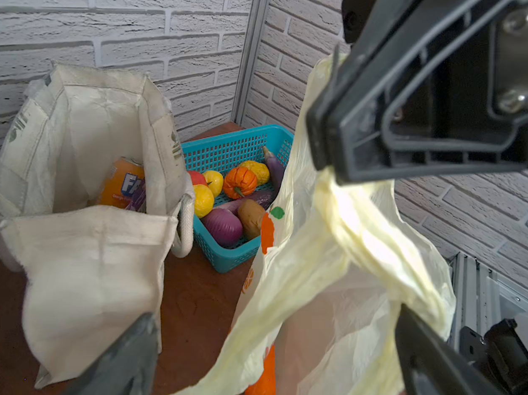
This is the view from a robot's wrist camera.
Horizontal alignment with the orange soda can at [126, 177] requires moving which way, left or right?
left
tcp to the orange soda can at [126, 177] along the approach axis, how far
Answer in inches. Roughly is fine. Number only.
14
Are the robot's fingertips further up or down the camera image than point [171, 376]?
up
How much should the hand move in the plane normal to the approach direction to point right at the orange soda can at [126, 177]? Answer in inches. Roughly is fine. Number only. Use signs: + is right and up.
[-10, -6]
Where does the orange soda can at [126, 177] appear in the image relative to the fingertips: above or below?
above
